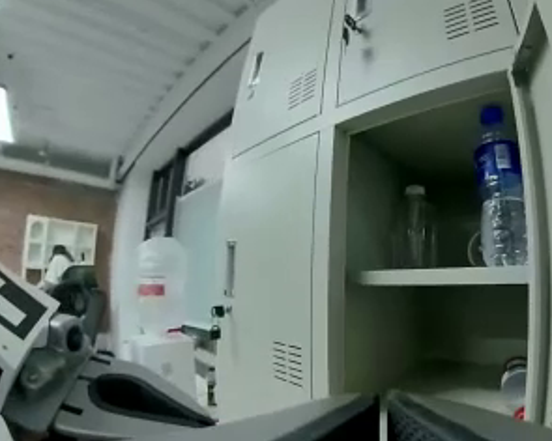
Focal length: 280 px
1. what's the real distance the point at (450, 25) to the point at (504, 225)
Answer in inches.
10.6
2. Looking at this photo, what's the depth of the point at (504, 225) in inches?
10.3
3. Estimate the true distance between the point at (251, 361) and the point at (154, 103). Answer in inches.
135.1
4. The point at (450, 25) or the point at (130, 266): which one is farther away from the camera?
point at (130, 266)
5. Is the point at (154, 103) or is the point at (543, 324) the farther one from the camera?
point at (154, 103)
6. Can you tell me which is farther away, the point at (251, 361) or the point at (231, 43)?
point at (231, 43)
